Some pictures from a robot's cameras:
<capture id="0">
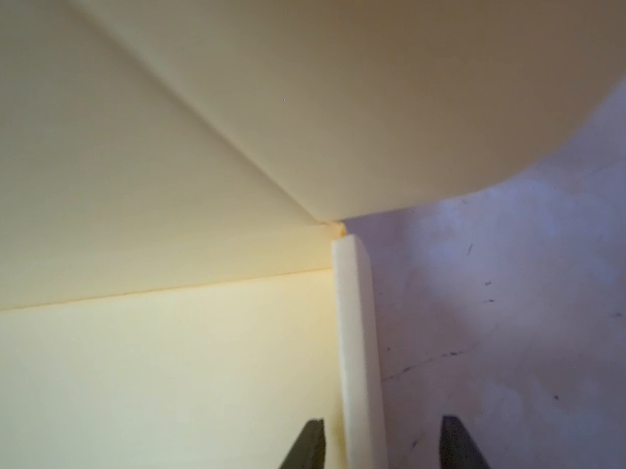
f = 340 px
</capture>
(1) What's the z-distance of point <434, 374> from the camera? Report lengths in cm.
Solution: Close to 10.2 cm.
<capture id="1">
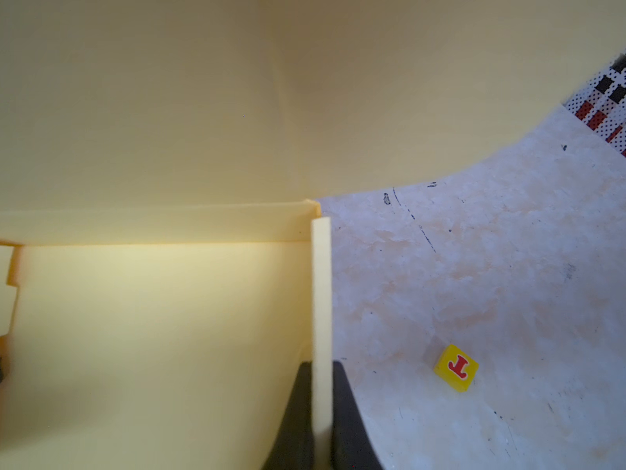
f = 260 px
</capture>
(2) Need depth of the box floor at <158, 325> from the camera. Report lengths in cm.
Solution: 11.8 cm, roughly.
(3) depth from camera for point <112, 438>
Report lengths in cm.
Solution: Close to 11.2 cm.
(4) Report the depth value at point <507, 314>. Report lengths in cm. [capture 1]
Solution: It's about 30.0 cm away.
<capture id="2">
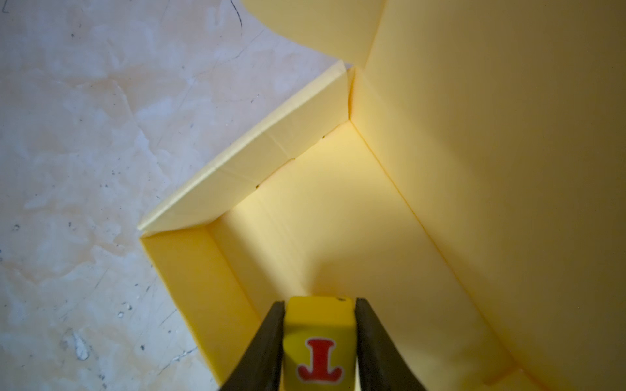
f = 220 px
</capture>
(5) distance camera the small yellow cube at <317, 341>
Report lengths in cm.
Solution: I'd estimate 8.0 cm.
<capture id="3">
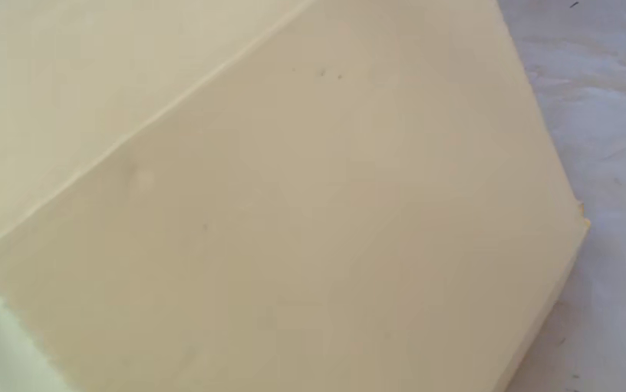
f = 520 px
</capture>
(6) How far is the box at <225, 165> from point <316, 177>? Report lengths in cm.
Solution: It's about 2.3 cm.
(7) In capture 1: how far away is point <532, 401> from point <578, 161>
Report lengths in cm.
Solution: ~35.9 cm
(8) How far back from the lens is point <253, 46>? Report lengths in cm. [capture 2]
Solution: Approximately 12.9 cm.
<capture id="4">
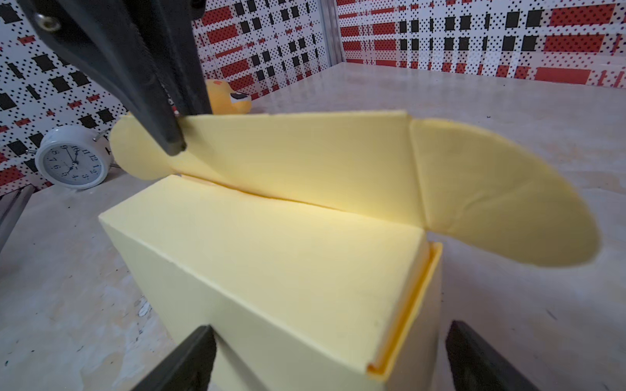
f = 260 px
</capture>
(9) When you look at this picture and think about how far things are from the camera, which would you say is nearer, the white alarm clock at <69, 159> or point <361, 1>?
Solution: Going with the white alarm clock at <69, 159>.
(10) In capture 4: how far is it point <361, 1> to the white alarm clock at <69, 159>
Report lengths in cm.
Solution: approx 65.4 cm
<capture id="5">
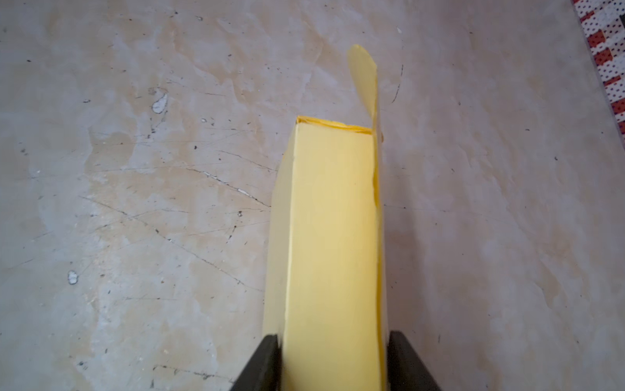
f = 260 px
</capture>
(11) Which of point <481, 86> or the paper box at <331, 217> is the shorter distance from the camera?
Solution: The paper box at <331, 217> is closest.
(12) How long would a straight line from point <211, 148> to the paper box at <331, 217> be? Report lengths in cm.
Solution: Close to 15.1 cm.
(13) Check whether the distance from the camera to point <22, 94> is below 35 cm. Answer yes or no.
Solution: Yes.
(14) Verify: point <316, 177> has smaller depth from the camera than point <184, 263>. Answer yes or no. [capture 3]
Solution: No.
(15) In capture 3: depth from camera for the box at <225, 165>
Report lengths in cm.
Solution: Its depth is about 9.7 cm.
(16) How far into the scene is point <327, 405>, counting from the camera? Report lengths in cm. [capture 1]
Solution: Depth: 7.0 cm.
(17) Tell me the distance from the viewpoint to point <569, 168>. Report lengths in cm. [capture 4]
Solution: Its depth is about 22.2 cm.
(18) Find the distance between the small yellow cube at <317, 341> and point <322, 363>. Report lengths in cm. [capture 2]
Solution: Around 0.8 cm.
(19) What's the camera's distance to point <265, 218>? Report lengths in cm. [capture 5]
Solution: It's about 20.8 cm away.
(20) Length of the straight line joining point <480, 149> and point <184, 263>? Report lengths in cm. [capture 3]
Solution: The distance is about 9.6 cm.
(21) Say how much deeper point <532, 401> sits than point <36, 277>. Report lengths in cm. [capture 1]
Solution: It's 13.1 cm farther away.
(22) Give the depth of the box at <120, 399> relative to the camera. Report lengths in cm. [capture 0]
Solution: That's 12.9 cm.
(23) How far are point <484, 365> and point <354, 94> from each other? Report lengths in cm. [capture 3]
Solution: Best guess: 7.8 cm.
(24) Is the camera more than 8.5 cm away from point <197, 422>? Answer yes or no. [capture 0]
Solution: Yes.
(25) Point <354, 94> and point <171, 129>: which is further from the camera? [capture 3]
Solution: Probably point <354, 94>.
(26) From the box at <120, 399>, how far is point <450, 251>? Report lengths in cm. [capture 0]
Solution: Roughly 12.2 cm in a straight line.
